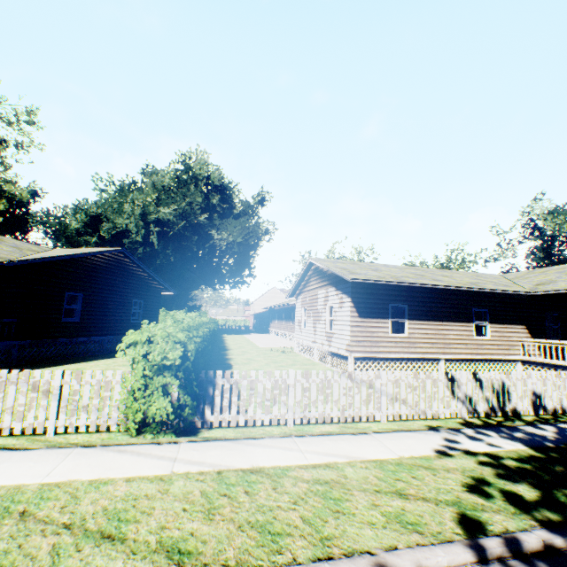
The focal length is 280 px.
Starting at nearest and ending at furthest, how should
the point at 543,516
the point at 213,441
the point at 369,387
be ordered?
1. the point at 543,516
2. the point at 213,441
3. the point at 369,387

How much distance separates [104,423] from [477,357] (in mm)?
16543

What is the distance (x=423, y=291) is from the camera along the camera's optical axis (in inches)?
579

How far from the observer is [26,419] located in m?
6.57

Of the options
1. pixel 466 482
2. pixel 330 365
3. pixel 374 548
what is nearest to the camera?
pixel 374 548

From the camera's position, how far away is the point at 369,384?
7.36 metres

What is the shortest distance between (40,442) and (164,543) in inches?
165

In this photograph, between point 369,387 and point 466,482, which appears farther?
point 369,387

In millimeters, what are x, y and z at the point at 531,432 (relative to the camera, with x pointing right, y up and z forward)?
(5913, -3565, 6770)

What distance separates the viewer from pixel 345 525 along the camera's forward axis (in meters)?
3.40

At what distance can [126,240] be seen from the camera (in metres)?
36.0

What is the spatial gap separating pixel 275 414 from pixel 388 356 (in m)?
8.76

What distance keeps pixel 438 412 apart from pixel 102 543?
25.6 feet

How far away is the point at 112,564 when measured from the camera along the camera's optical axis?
2.74m

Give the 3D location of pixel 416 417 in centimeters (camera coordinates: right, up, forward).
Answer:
(355, -357, 754)

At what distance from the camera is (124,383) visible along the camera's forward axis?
5.96m

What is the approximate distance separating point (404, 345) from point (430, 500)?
10.9 metres

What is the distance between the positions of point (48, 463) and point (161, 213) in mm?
33633

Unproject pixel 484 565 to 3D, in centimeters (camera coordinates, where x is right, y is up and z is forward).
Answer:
(216, -304, 305)

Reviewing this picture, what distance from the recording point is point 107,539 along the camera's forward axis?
3.04 meters

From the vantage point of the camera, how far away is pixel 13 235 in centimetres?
5569

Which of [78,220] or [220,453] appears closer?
[220,453]
